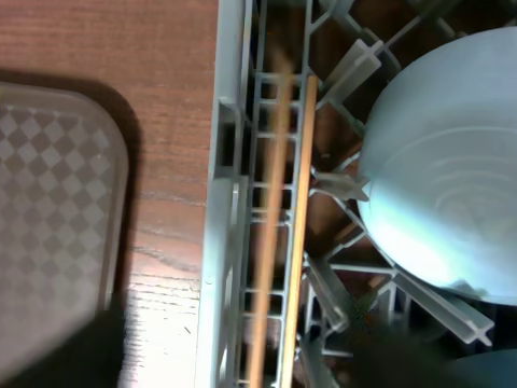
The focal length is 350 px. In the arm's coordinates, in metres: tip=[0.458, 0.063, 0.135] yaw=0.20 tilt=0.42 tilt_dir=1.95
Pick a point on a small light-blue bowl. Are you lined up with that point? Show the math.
Small light-blue bowl: pixel (471, 171)
Going straight down, the gripper lands at: (243, 258)
Offset right in the image: about 0.085 m
Offset up in the image: about 0.042 m
Image right, in the arm's axes = (cos(yaw), sin(yaw)) = (cos(0.20), sin(0.20)) = (0.980, 0.199)
Image up, in the arm's axes = (-sin(yaw), cos(yaw)) = (-0.199, 0.980)
Move = offset right * image right + offset up * image up = 0.085 * (0.980, 0.199) + 0.042 * (-0.199, 0.980) = (0.075, 0.058) m
Target = tip + move = (0.458, 0.063) + (0.075, 0.058) = (0.533, 0.121) m
Distance to move = sqrt(0.075^2 + 0.058^2) = 0.095 m
Lined up (within 0.02 m)? 0.095 >= 0.02, so no
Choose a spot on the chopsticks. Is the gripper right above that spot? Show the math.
Chopsticks: pixel (270, 216)
Going straight down, the gripper lands at: (243, 258)
Offset right in the image: about 0.015 m
Offset up in the image: about 0.018 m
Image right, in the arm's axes = (cos(yaw), sin(yaw)) = (cos(0.20), sin(0.20)) = (0.980, 0.199)
Image up, in the arm's axes = (-sin(yaw), cos(yaw)) = (-0.199, 0.980)
Move = offset right * image right + offset up * image up = 0.015 * (0.980, 0.199) + 0.018 * (-0.199, 0.980) = (0.011, 0.021) m
Target = tip + move = (0.458, 0.063) + (0.011, 0.021) = (0.469, 0.084) m
Distance to move = sqrt(0.011^2 + 0.021^2) = 0.024 m
Lined up (within 0.02 m)? 0.024 >= 0.02, so no
